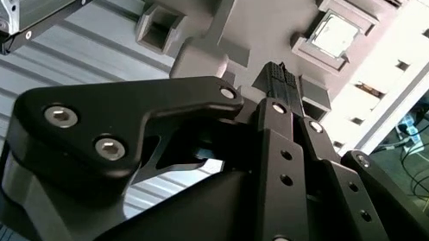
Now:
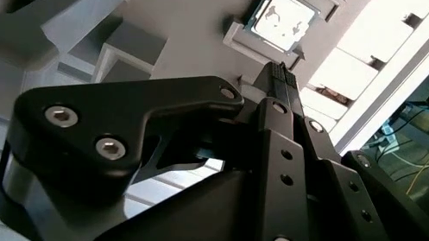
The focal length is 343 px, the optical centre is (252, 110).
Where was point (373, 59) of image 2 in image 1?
[399, 62]
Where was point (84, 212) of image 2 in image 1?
on the gripper
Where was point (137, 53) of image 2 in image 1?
[235, 60]
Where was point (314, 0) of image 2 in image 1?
[357, 21]
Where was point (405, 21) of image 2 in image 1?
[423, 33]
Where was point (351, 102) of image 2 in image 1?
[383, 95]
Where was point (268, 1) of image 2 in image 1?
[325, 22]
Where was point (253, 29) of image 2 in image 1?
[313, 42]
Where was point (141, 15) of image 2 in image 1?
[233, 32]
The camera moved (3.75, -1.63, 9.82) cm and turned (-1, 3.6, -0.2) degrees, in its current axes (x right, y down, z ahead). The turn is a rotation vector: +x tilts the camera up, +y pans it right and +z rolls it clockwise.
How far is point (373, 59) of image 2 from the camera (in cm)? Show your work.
In image 1: (399, 62)
Lens distortion: small
Without the rotation = (399, 62) rotated by (1, -3.6, 0.2) degrees = (375, 58)
Parallax in x = 375 - 373 = 2 px, too small to triangulate
Estimated depth ≈ 26.4 cm
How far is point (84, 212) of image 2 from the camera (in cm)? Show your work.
In image 1: it moves with the camera, so can't triangulate
Estimated depth ≈ 6.8 cm
